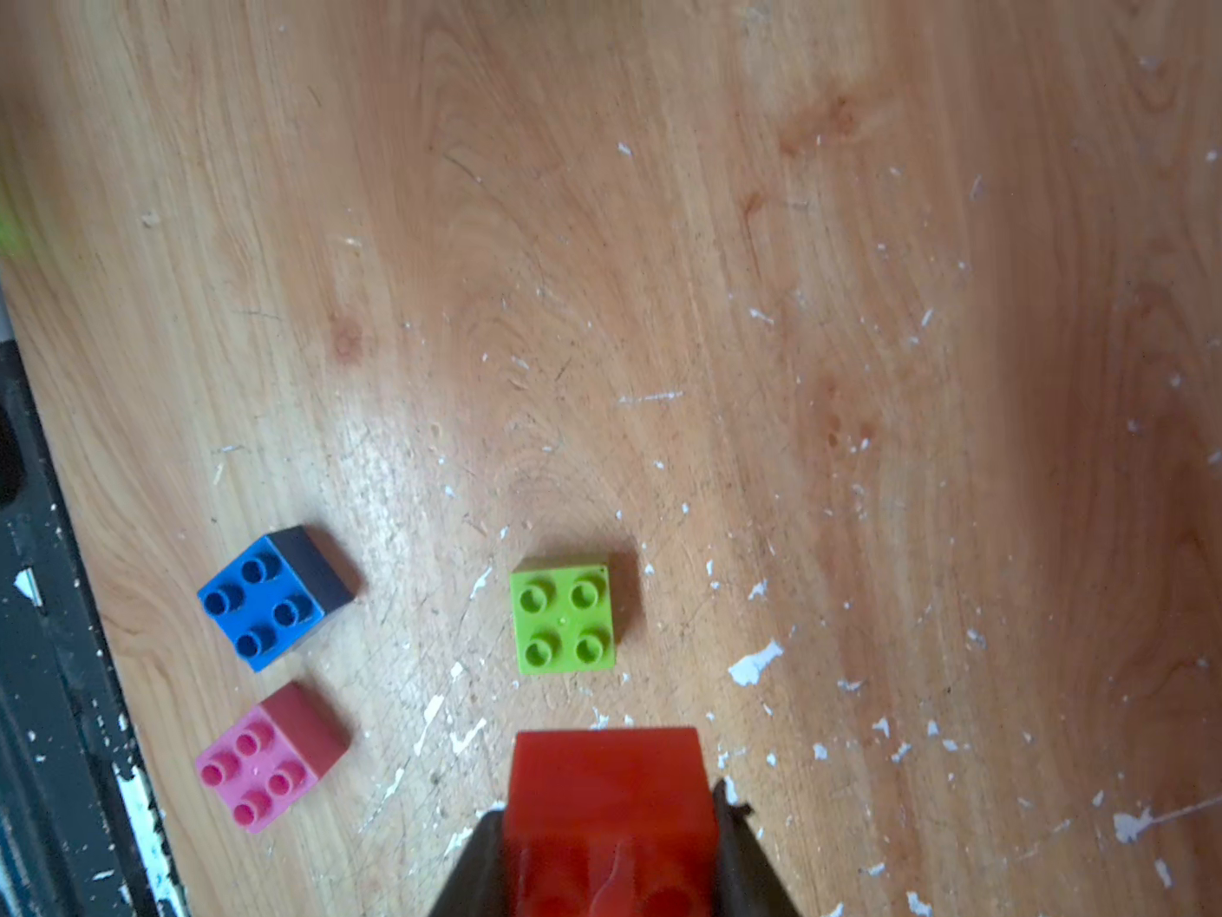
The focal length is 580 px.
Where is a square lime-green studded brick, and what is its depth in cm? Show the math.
Location: (562, 598)
Opposite edges: (557, 566), (568, 672)
Apparent span = sqrt((568 - 557)^2 + (672 - 566)^2) = 107 px
Actual span: about 3.2 cm
Distance = focal length * actual span / apparent span = 580 * 3.2 / 107 = 17.3 cm
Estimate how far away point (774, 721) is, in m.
0.206
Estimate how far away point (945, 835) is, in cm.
20.6
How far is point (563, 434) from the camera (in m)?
0.201
